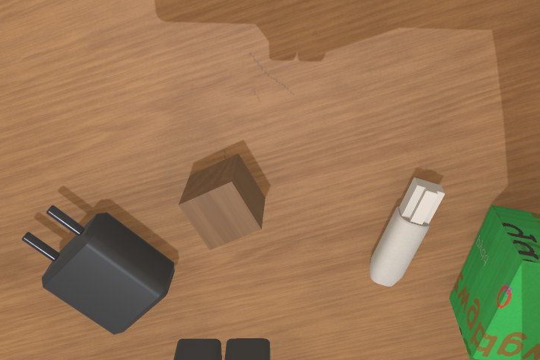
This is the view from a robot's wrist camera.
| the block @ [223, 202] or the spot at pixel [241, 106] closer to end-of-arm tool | block @ [223, 202] |
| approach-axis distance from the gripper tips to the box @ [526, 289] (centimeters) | 7.5 |
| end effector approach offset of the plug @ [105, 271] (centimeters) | 9.9 |
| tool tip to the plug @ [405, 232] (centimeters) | 12.2 |
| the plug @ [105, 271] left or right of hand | left |
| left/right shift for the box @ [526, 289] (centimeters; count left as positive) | -10.0 |
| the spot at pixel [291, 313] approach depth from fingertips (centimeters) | 12.1 |
